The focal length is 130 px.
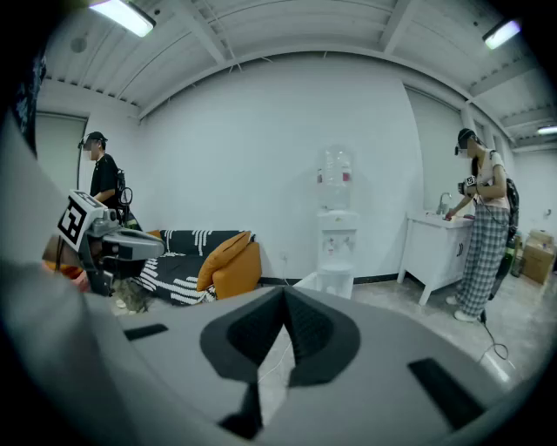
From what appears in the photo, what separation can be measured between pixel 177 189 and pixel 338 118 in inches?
79.90

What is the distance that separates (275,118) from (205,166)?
0.922m

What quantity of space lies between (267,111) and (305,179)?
81.7cm

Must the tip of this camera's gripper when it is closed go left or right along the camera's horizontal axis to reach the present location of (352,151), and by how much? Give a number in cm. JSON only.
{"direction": "right", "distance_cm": 53.2}

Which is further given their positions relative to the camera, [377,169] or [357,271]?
[357,271]

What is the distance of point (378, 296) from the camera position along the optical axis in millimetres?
1040

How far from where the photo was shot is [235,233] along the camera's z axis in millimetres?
1363

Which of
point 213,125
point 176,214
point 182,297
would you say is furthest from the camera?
point 176,214

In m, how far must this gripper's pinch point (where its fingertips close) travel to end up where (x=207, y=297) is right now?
0.873

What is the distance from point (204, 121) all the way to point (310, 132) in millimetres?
1247

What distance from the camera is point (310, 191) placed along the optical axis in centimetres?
119.0

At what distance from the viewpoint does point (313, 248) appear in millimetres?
1267

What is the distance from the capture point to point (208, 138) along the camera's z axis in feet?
4.099

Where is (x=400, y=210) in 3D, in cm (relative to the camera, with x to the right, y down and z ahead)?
(120.8, -11.2, 106.2)

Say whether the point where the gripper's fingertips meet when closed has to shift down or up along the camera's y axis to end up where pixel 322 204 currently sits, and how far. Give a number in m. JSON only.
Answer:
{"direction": "up", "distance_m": 0.181}

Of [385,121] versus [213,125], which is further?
[213,125]

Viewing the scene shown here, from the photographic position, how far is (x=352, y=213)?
825mm

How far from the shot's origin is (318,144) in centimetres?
110.5

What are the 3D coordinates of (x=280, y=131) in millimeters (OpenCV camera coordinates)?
(-8, -881, 1136)

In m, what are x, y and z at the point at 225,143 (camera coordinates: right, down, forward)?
(-0.600, -0.843, 1.235)

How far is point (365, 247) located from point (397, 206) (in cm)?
53.4

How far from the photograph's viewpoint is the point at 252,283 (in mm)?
1178

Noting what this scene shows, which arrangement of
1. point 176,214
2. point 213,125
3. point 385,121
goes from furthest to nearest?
point 176,214, point 213,125, point 385,121

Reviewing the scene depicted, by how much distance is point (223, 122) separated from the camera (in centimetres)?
119.4

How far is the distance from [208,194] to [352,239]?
58.52 inches

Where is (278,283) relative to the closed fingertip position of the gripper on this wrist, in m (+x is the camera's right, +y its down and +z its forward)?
(-0.022, 0.655, 1.309)

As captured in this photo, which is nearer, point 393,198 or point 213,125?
point 393,198
